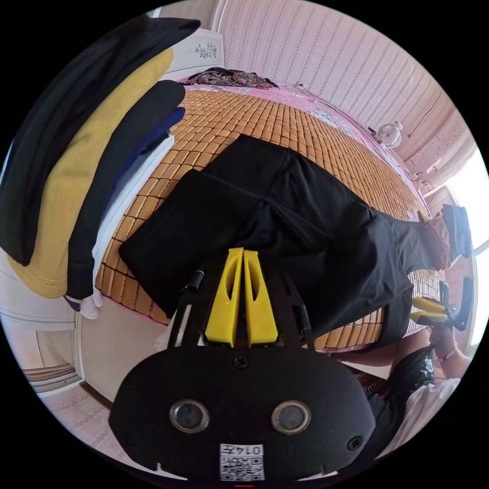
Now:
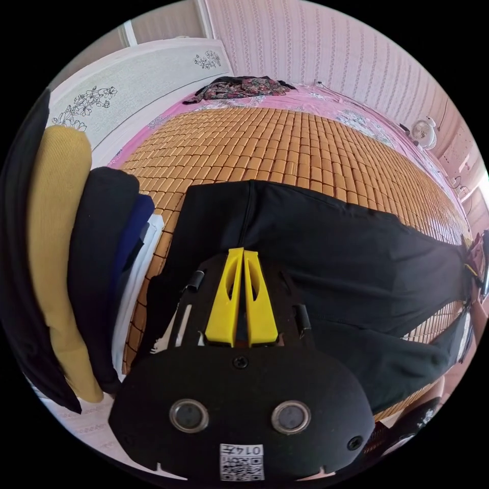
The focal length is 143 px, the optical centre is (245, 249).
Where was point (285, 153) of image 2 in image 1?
[264, 121]
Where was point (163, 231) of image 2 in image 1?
[170, 150]
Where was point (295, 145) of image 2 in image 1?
[272, 119]
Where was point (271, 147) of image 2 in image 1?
[254, 117]
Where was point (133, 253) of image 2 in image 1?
[160, 138]
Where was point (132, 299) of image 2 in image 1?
[134, 189]
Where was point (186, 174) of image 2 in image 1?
[189, 124]
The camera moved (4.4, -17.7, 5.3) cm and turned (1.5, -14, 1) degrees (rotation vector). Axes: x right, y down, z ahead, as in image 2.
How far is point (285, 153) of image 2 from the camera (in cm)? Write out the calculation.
Match in image 1: (264, 121)
Lens distortion: too large to triangulate
Depth by eye ≈ 28.0 cm
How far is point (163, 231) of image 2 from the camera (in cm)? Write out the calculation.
Match in image 1: (170, 150)
Lens distortion: too large to triangulate
Depth by eye ≈ 23.4 cm
